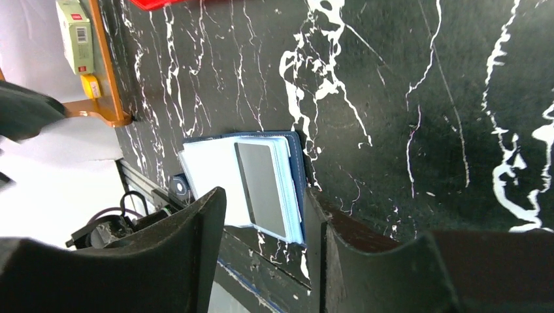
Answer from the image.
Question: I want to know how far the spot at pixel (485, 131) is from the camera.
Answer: About 13 centimetres from the camera.

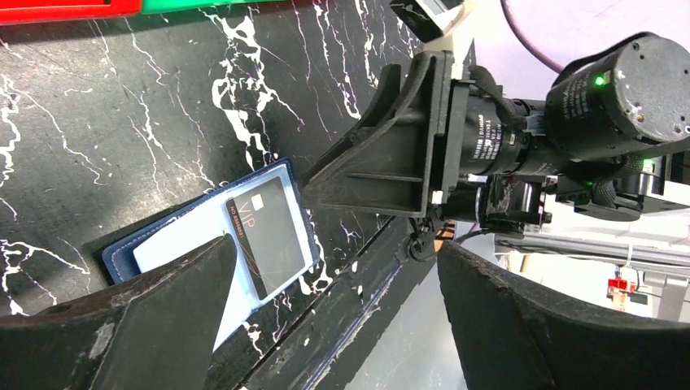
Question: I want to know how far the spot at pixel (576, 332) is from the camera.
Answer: About 6 centimetres from the camera.

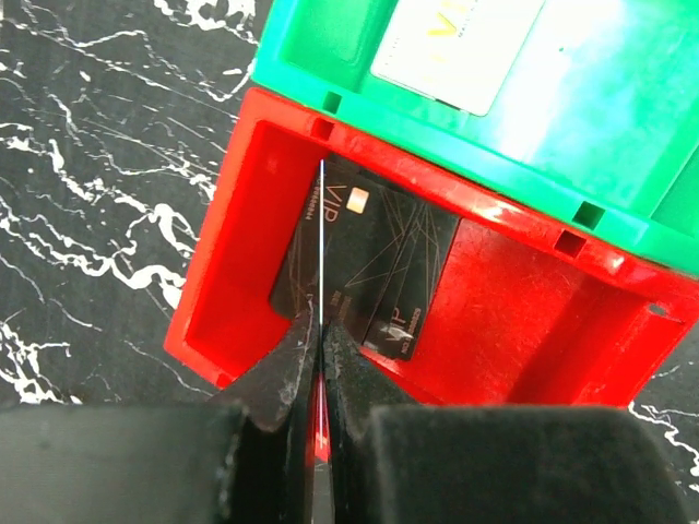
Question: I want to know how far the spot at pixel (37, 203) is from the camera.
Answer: About 33 centimetres from the camera.

